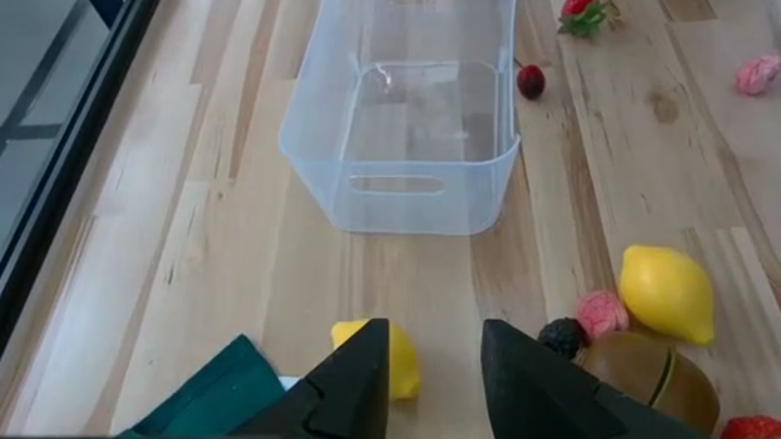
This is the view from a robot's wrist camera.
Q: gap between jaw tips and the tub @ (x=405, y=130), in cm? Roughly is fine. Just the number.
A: 30
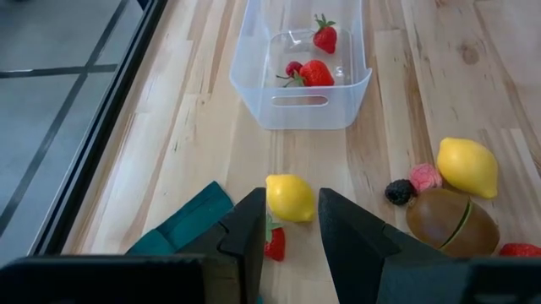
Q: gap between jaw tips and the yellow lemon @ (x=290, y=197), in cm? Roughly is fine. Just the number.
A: 15
